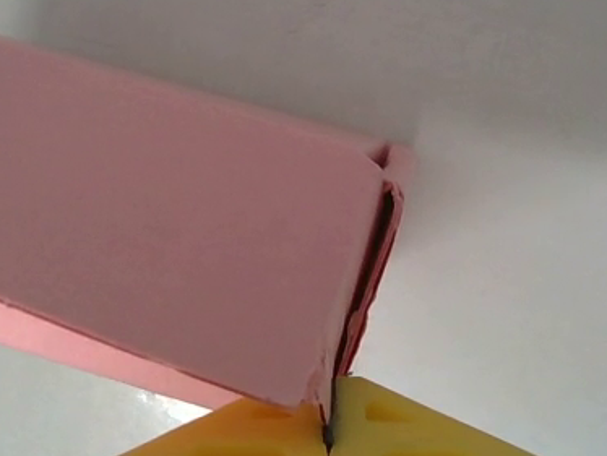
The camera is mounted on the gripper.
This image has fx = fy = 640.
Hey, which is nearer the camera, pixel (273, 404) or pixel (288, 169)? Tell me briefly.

Of pixel (273, 404) and pixel (288, 169), the camera is closer to pixel (273, 404).

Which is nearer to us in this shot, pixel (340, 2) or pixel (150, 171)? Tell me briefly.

In the depth comparison of pixel (340, 2) and pixel (150, 171), the closer one is pixel (150, 171).

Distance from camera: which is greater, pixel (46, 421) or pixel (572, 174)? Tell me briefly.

Of pixel (46, 421) and pixel (572, 174), the one sitting further away is pixel (46, 421).

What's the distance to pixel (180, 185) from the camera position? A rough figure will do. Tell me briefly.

The depth of pixel (180, 185) is 109mm.

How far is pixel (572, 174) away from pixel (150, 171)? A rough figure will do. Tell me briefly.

The direct distance between pixel (572, 174) and pixel (150, 171) works out to 119mm.

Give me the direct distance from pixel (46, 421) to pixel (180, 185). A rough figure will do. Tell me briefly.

The vector from pixel (46, 421) to pixel (180, 185) has a length of 170mm.

